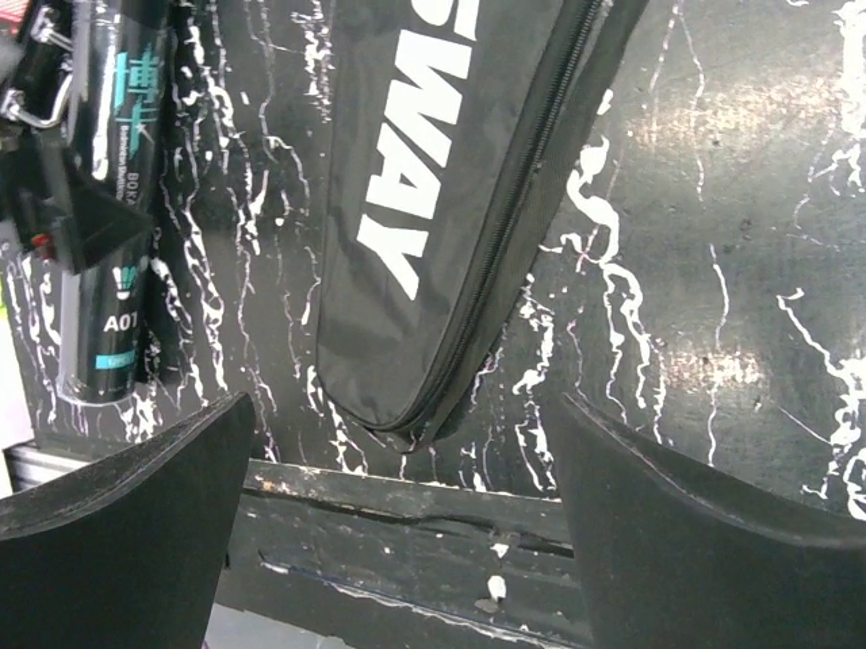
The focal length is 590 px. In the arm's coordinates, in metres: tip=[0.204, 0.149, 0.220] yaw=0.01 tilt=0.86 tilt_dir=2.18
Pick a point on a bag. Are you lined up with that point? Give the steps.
Bag: pixel (475, 80)
Spot straight below the gripper: (613, 306)
Gap right in the image ≈ -0.084 m
Gap up in the image ≈ 0.125 m
Image right, in the arm's axes = (cos(yaw), sin(yaw)) = (cos(0.01), sin(0.01)) = (1.000, 0.010)
Image up, in the arm's axes = (-sin(yaw), cos(yaw)) = (-0.010, 1.000)
Move = gap right · image right + gap up · image up = -0.084 · (1.000, 0.010) + 0.125 · (-0.010, 1.000) = (-0.085, 0.124) m
New position = tip + move = (0.204, 0.149) + (-0.085, 0.124) = (0.119, 0.273) m
Distance to move = √((-0.085)² + 0.124²) = 0.150 m
Lined up (within 0.02 m)? 0.150 ≥ 0.02, so no
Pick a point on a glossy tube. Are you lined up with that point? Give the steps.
Glossy tube: pixel (121, 39)
Spot straight below the gripper: (613, 306)
Gap right in the image ≈ -0.346 m
Gap up in the image ≈ 0.176 m
Image right, in the arm's axes = (cos(yaw), sin(yaw)) = (cos(0.01), sin(0.01)) = (1.000, 0.010)
Image up, in the arm's axes = (-sin(yaw), cos(yaw)) = (-0.010, 1.000)
Move = gap right · image right + gap up · image up = -0.346 · (1.000, 0.010) + 0.176 · (-0.010, 1.000) = (-0.348, 0.173) m
New position = tip + move = (0.204, 0.149) + (-0.348, 0.173) = (-0.144, 0.322) m
Distance to move = √((-0.348)² + 0.173²) = 0.389 m
Lined up (within 0.02 m)? 0.389 ≥ 0.02, so no
